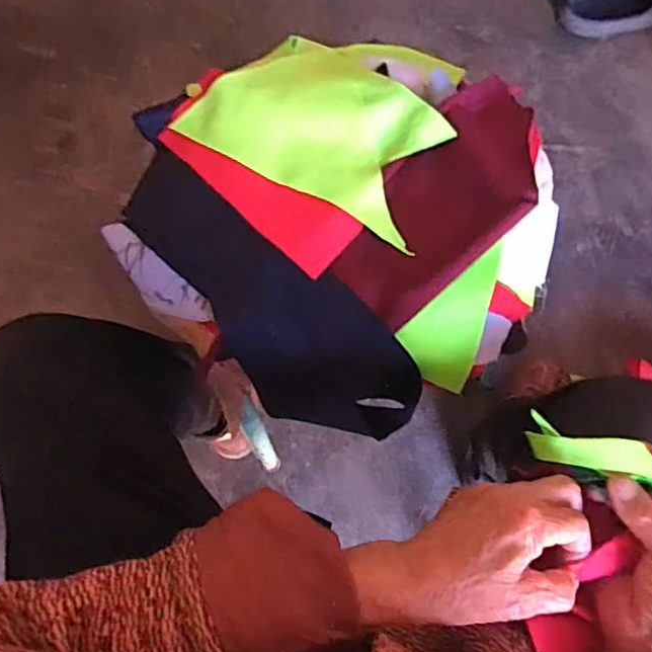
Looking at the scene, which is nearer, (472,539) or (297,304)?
(472,539)

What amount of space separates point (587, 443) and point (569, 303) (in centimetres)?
58.7

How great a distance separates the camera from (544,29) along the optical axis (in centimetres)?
105.3

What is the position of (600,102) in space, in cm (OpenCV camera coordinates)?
(43.2, -34.1, 98.8)

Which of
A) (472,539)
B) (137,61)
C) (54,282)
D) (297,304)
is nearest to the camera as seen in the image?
(472,539)

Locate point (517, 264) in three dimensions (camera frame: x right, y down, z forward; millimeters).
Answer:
(151, -45, 480)

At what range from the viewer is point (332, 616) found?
0.302 m

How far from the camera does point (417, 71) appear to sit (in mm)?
514

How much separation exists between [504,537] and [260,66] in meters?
0.402

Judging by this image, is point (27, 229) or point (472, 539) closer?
point (472, 539)

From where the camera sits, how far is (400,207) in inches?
18.32

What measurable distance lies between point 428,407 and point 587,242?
35.0 centimetres

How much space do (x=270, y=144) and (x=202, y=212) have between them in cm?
7.4

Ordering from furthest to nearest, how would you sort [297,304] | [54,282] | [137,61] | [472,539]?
1. [137,61]
2. [54,282]
3. [297,304]
4. [472,539]

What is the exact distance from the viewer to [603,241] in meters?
0.920

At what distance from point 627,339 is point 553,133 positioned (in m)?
0.340

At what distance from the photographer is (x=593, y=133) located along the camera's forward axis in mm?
973

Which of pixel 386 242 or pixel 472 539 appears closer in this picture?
pixel 472 539

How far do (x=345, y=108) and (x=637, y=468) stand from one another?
33.4 cm

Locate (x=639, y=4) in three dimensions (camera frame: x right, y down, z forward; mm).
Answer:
(496, -496, 1013)

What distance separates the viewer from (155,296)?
1.601 feet

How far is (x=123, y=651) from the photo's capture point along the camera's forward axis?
0.289m

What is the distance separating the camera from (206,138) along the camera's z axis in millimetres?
499
